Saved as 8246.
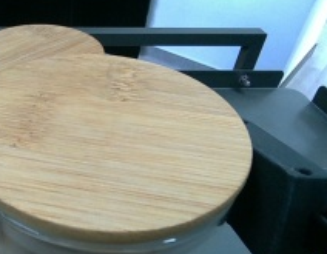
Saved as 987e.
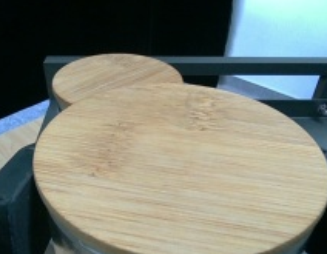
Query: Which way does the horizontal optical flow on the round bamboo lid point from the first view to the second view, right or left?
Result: right
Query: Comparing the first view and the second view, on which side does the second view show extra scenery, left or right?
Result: left
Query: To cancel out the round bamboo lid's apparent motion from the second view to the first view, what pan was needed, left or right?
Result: left
